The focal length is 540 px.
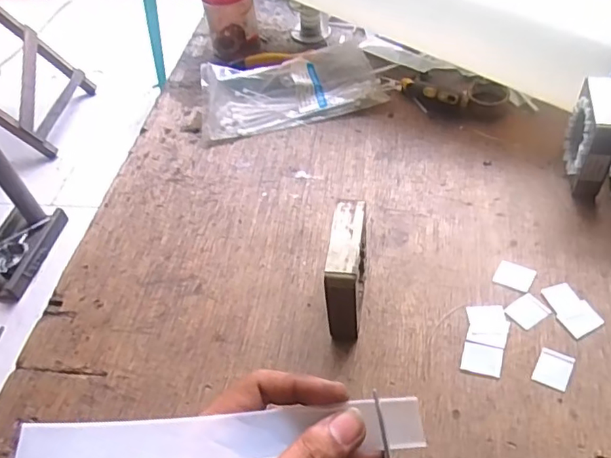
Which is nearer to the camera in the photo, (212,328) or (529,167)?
(212,328)

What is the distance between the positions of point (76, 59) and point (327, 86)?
63.51 inches

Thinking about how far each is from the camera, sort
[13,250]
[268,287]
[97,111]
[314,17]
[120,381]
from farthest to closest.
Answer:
1. [97,111]
2. [13,250]
3. [314,17]
4. [268,287]
5. [120,381]

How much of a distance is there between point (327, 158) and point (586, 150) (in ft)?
0.741

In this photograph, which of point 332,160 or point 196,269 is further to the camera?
point 332,160

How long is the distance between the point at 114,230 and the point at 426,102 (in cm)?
33.3

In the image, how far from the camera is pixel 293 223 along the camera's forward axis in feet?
1.540

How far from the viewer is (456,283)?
1.351 ft

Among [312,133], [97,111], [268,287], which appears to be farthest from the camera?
[97,111]

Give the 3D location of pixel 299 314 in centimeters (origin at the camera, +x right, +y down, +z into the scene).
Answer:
(-0.4, 6.5, 40.9)

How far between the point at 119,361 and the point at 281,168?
22.6 centimetres

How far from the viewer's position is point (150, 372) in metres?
0.390

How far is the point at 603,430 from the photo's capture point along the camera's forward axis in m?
0.327

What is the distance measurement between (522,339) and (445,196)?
148mm

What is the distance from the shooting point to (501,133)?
52.0 centimetres

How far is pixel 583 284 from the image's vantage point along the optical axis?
0.397 meters

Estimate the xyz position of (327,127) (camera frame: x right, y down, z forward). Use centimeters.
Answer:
(2.3, -10.4, 55.0)

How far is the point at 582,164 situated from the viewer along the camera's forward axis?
1.415 feet

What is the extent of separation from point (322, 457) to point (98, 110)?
5.560 feet

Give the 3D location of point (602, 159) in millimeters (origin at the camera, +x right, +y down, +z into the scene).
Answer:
(240, -56, 424)

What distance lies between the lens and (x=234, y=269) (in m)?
0.443

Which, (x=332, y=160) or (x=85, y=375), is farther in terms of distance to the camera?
(x=332, y=160)

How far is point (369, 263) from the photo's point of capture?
0.430 m
